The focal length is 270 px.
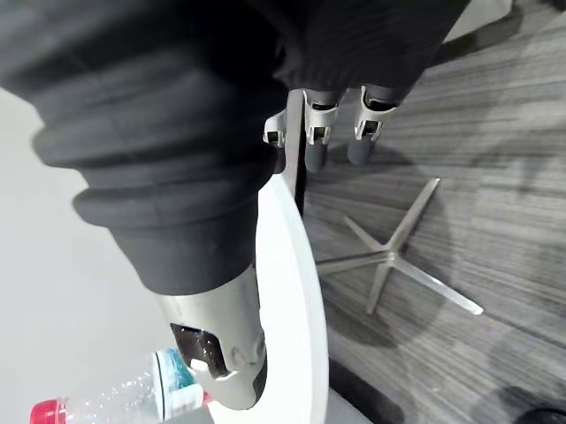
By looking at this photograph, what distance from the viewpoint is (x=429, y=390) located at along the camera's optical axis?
727 mm

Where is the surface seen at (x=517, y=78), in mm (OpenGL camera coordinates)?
(513, 305, -556)

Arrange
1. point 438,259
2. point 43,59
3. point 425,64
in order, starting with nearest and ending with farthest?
point 43,59 → point 425,64 → point 438,259

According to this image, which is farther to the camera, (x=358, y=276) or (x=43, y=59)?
(x=358, y=276)

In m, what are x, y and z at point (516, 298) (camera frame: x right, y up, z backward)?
(0.518, -0.165, -0.570)

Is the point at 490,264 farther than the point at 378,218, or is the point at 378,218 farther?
the point at 378,218

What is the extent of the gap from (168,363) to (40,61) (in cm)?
30.0

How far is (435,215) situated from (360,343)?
49.7 centimetres

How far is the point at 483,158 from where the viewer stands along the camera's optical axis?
0.617 m

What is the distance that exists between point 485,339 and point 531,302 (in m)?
0.136

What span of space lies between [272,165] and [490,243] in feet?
2.418

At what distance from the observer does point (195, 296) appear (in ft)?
0.210

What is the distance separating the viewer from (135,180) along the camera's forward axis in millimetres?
50

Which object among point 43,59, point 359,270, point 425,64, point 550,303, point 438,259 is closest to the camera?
point 43,59

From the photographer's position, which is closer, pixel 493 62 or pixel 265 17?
pixel 265 17

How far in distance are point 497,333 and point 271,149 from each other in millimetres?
782

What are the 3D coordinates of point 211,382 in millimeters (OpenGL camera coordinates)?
(-18, -45, -75)

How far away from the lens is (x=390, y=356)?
81.8 cm

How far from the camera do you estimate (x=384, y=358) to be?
83.6 centimetres

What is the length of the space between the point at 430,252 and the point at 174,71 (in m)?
0.801

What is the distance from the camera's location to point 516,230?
1.877 feet

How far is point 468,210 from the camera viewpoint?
64.2cm

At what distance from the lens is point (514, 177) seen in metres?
0.572
